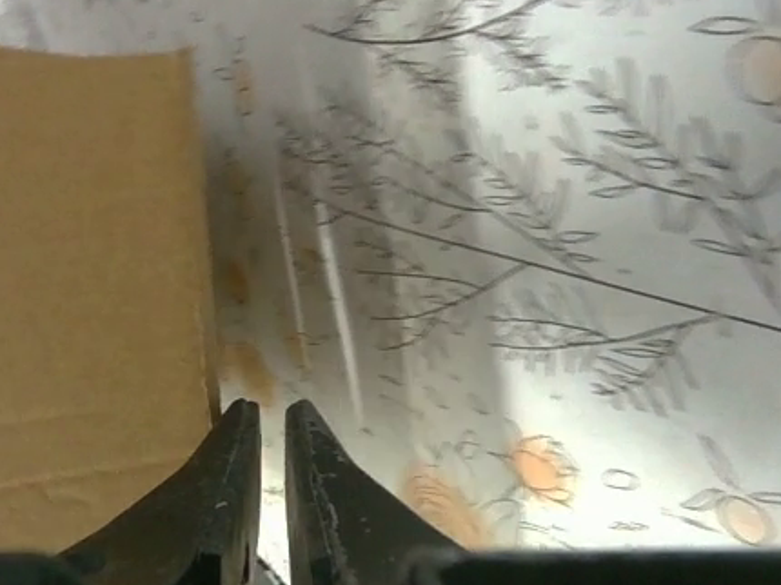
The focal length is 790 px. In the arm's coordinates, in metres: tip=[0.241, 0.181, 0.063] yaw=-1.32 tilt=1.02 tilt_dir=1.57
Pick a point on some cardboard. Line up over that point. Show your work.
Cardboard: pixel (4, 166)
Where the gripper would land: (493, 309)
Offset right in the image ≈ -0.051 m
Offset up in the image ≈ 0.037 m
Image right, in the arm's axes = (cos(yaw), sin(yaw)) = (cos(-1.32), sin(-1.32)) = (0.248, -0.969)
Image up, in the arm's axes = (-sin(yaw), cos(yaw)) = (0.969, 0.248)
Move = offset right · image right + offset up · image up = -0.051 · (0.248, -0.969) + 0.037 · (0.969, 0.248) = (0.023, 0.059) m
New position = tip + move = (0.241, 0.181) + (0.023, 0.059) = (0.264, 0.240) m
Distance to move = √(0.023² + 0.059²) = 0.063 m
Lined up before the move (within 0.02 m)? 0.063 ≥ 0.02, so no
